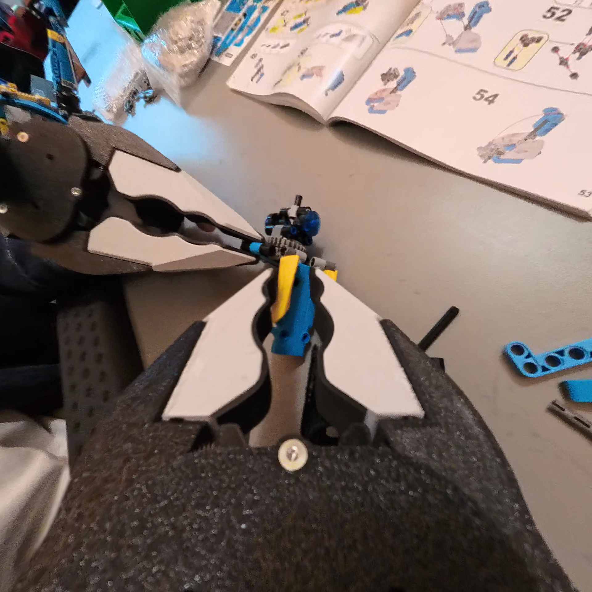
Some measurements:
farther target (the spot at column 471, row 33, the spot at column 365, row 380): the spot at column 471, row 33
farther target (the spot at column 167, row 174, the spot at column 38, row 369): the spot at column 38, row 369
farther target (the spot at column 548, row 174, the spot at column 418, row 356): the spot at column 548, row 174
